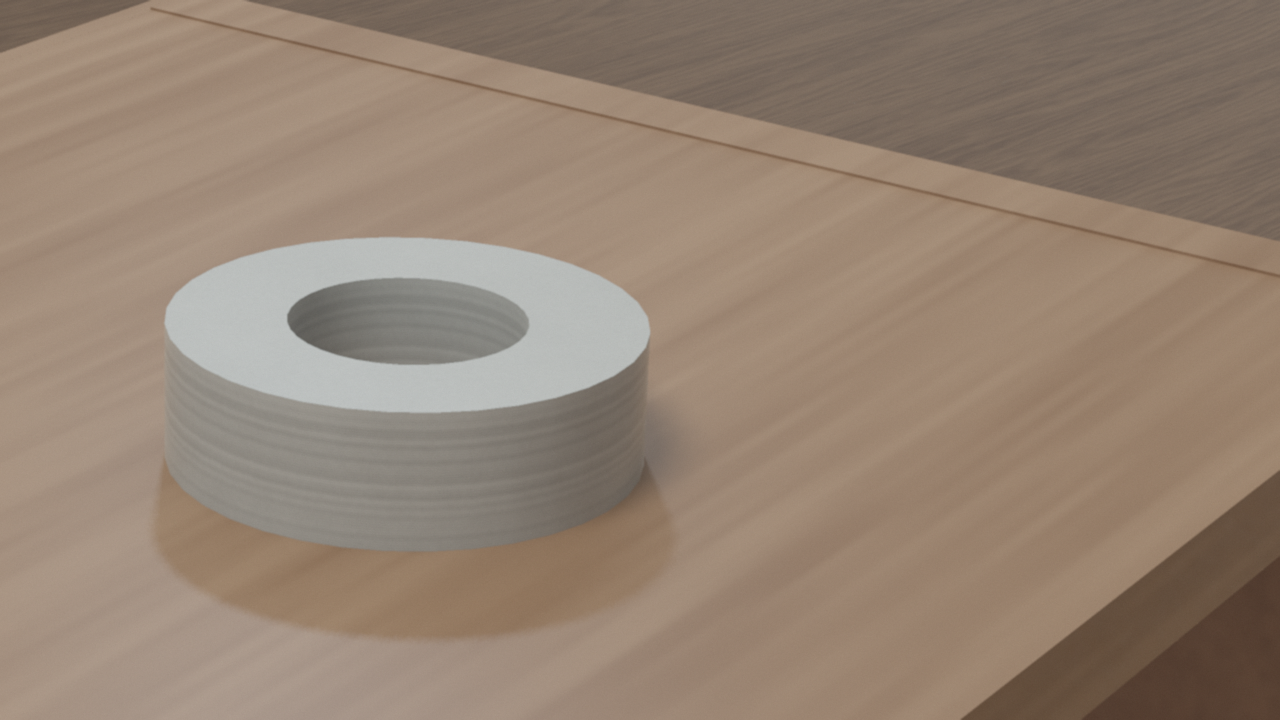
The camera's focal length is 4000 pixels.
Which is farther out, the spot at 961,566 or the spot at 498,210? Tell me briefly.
Probably the spot at 498,210.
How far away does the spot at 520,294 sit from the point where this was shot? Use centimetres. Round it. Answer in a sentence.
That's 54 centimeters.
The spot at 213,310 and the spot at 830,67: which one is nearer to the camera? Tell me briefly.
Should be the spot at 213,310.
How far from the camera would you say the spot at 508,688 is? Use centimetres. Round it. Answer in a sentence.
I'd say 47 centimeters.
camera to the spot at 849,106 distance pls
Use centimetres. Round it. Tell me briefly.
Approximately 386 centimeters.
